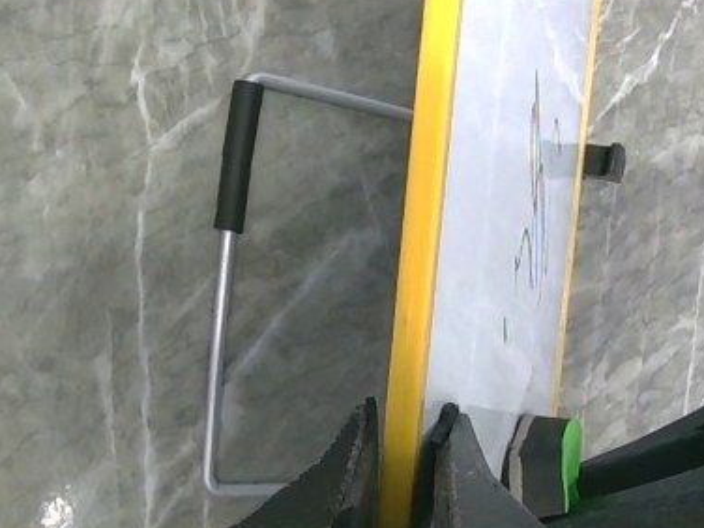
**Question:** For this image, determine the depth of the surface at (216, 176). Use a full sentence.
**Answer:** Relative to the camera, the surface at (216, 176) sits at a depth of 270 millimetres.

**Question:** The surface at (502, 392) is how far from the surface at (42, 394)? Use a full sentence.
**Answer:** The segment joining the surface at (42, 394) and the surface at (502, 392) has a length of 150 millimetres.

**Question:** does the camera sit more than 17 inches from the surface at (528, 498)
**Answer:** no

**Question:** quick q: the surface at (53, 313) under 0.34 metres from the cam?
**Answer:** yes

